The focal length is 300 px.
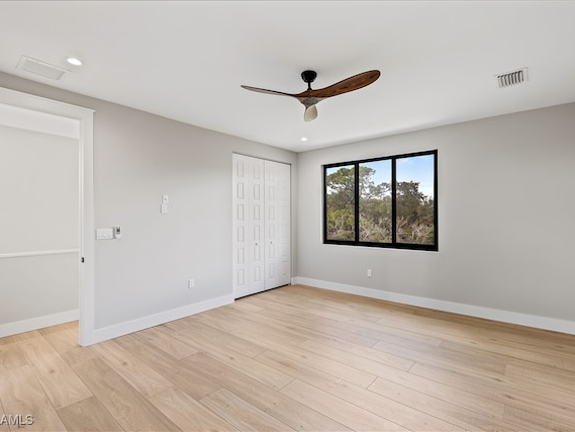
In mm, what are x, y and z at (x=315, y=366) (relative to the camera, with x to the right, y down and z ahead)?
(258, 1370, 2717)

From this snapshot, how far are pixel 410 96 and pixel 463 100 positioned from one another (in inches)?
26.1

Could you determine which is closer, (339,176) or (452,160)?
(452,160)

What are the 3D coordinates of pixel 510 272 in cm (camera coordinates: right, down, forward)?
(284, 72, 380)

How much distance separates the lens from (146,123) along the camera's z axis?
3.70 m

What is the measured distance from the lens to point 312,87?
116 inches

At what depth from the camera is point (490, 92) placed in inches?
124

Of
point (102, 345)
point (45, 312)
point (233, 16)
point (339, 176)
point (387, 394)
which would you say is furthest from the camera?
point (339, 176)

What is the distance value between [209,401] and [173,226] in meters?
2.36

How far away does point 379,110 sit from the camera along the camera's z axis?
364 cm

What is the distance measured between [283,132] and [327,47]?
2.31m

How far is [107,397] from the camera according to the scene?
7.42ft

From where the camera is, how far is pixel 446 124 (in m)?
4.27

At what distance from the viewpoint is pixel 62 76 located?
2743 mm

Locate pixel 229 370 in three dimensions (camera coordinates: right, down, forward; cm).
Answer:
(-51, 137, 264)

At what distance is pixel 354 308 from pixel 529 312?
84.0 inches

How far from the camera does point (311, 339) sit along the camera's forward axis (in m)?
3.33

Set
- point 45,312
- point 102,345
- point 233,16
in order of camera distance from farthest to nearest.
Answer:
point 45,312, point 102,345, point 233,16

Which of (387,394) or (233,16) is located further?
(387,394)

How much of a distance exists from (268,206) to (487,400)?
13.3ft

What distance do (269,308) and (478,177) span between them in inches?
136

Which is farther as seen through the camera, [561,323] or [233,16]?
[561,323]

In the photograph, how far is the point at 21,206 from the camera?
12.0 ft
